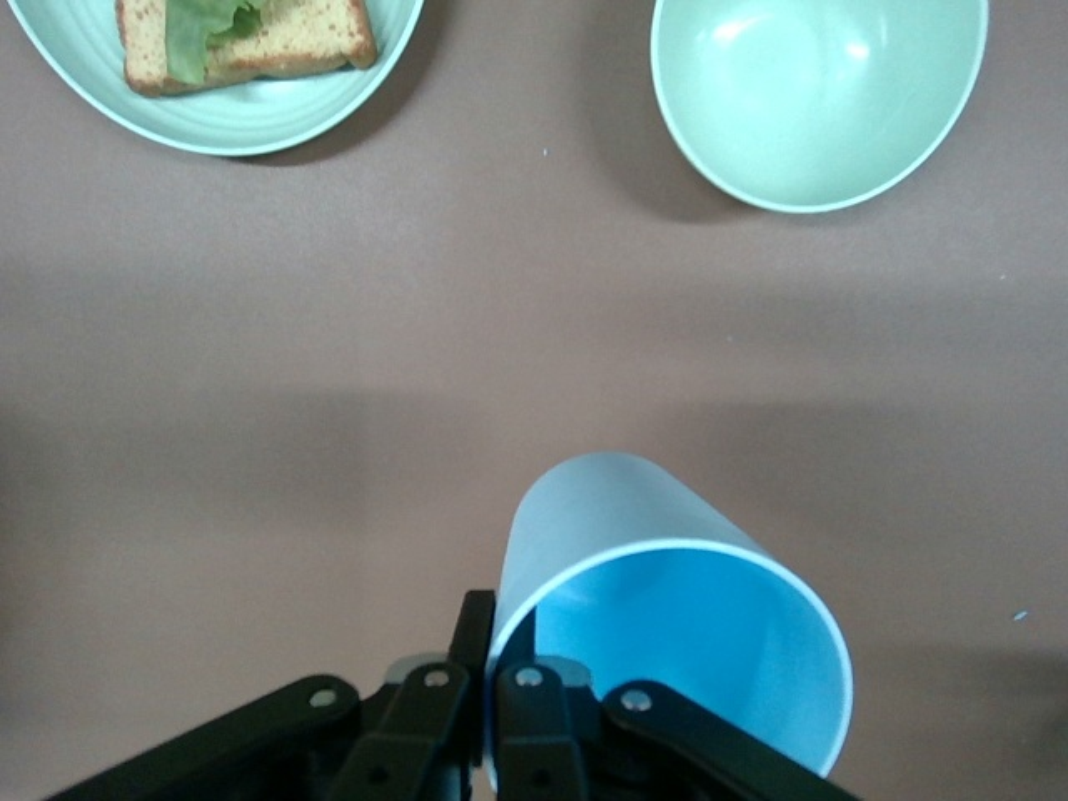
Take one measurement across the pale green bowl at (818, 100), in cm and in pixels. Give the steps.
True span ≈ 12.5 cm
Opposite edges: (659, 106), (963, 106)
Apparent span = 963 - 659 = 304 px
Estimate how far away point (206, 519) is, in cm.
37.1
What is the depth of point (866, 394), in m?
0.348
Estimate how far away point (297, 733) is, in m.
0.102
